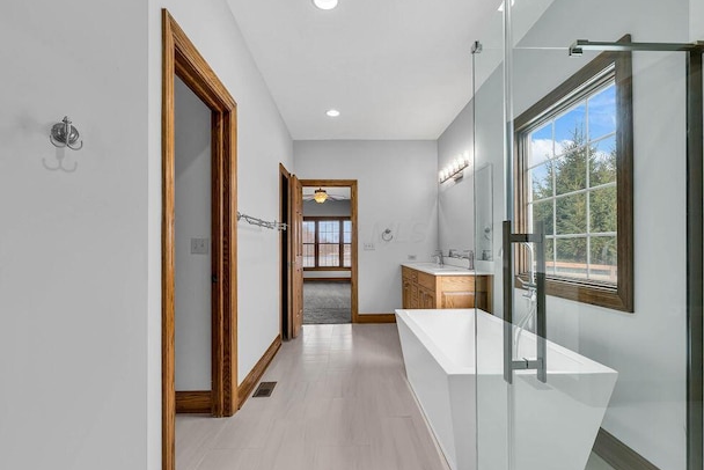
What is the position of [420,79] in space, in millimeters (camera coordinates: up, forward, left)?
(1479, 3540, -654)

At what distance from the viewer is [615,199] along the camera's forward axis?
940 millimetres

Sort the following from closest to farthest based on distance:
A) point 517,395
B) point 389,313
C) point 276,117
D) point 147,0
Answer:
point 517,395 < point 147,0 < point 276,117 < point 389,313

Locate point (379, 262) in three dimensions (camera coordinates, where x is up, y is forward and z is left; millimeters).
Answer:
(-399, 5524, -401)

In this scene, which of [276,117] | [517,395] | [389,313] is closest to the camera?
[517,395]

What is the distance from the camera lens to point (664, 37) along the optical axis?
2.92 feet

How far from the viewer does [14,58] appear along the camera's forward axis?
886 millimetres

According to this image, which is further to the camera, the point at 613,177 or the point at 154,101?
the point at 154,101

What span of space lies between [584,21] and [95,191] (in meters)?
1.50

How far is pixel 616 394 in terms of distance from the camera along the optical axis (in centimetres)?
96

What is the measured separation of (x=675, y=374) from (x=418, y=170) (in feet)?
16.0

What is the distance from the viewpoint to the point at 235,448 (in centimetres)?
207

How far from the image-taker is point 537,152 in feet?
3.69

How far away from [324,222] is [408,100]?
7.95 metres

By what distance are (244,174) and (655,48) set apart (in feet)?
8.16

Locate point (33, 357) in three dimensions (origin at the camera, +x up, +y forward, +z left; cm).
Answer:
(-31, 96, 81)

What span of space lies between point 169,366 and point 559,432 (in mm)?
1441

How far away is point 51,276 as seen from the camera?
1013 millimetres

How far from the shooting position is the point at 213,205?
8.05 feet

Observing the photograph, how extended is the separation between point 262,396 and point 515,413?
207cm

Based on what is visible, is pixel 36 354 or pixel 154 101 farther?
pixel 154 101

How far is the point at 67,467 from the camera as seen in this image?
1.06 metres

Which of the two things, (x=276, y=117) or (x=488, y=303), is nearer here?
(x=488, y=303)
